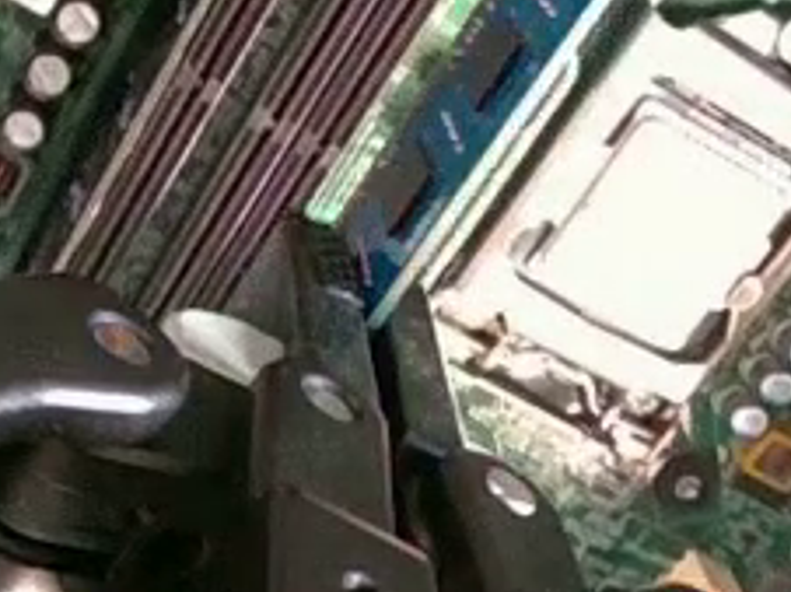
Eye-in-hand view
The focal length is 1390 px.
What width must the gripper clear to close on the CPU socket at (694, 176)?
roughly 5.6 centimetres
